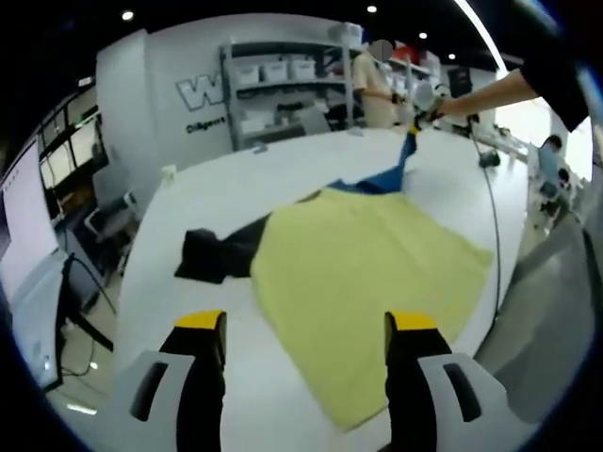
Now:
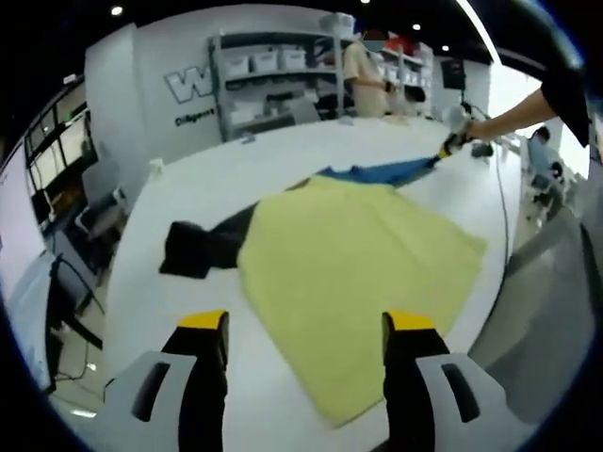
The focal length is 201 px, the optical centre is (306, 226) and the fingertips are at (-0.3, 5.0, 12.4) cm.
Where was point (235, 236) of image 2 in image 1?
[248, 246]
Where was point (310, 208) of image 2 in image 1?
[321, 220]
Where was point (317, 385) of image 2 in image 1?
[326, 389]
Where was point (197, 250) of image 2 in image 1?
[212, 259]
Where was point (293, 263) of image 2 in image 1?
[304, 272]
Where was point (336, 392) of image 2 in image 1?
[343, 396]
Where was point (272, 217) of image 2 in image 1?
[284, 227]
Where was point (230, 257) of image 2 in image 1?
[243, 266]
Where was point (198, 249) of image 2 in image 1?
[213, 258]
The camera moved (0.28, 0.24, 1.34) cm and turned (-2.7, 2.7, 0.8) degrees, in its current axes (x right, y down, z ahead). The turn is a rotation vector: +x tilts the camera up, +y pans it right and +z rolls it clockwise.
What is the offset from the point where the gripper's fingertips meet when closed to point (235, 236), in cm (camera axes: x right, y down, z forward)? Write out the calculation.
Same point in image 1: (248, 246)
Lens distortion: small
Without the rotation = (248, 246) rotated by (2.7, -2.7, -0.8) degrees = (238, 238)
Parallax in x = 238 − 235 = 3 px, too small to triangulate
Estimated depth ≈ 31.6 cm
Right of the camera ≈ -11.7 cm
Down from the camera ≈ 1.7 cm
Offset = (right, down, depth) − fingertips = (-11.7, 1.7, 31.6) − (-0.3, 5.0, 12.4) = (-11.4, -3.3, 19.2) cm
Would the fingertips close on that exact spot? no
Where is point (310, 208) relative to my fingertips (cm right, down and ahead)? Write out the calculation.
Same point in image 1: (321, 220)
Lens distortion: small
Without the rotation = (321, 220) rotated by (2.7, -2.7, -0.8) degrees = (311, 210)
Parallax in y = 210 − 208 = 2 px, too small to triangulate
Estimated depth ≈ 37.4 cm
Right of the camera = (x − centre x) × depth / focal length = (310 − 306) × 37.4 / 201 = 0.7 cm
Down from the camera = (y − centre y) × depth / focal length = (208 − 226) × 37.4 / 201 = -3.3 cm
Offset = (right, down, depth) − fingertips = (0.7, -3.3, 37.4) − (-0.3, 5.0, 12.4) = (1.0, -8.3, 25.0) cm
Would the fingertips close on that exact spot? no
